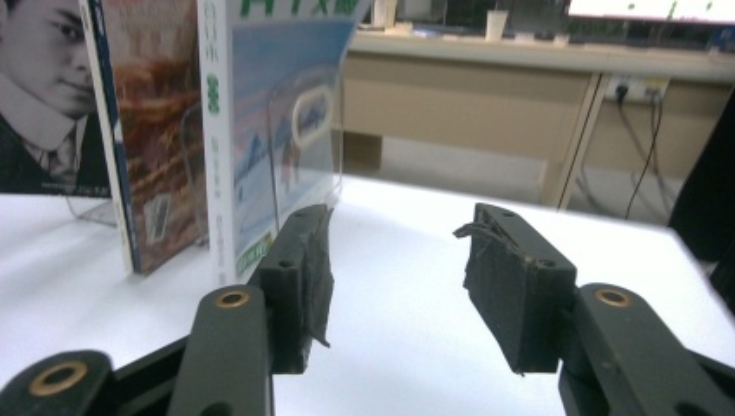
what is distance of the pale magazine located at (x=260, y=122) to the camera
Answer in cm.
Roughly 25.8 centimetres.
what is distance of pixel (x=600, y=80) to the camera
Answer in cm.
Roughly 130.6 centimetres.
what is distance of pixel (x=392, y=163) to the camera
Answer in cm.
Roughly 229.9 centimetres.
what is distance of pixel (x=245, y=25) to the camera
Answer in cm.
Roughly 20.5 centimetres.
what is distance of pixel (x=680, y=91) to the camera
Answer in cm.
Roughly 124.7 centimetres.
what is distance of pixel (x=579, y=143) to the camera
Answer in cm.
Roughly 142.3 centimetres.
